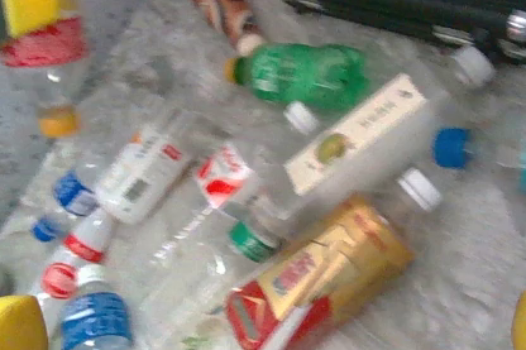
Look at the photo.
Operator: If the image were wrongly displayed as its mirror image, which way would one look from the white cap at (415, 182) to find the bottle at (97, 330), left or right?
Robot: right
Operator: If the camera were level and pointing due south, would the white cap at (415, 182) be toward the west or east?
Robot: west
